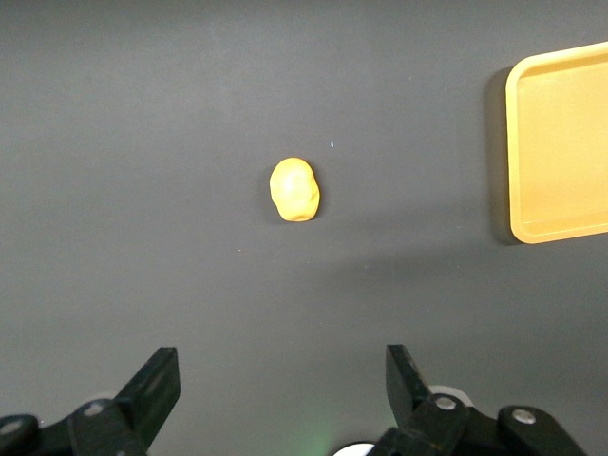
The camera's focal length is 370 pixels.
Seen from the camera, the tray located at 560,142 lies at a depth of twenty-one inches.
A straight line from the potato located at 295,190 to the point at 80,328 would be eighteen inches long.
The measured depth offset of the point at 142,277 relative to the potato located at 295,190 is four inches.
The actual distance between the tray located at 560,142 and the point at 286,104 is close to sixteen inches.
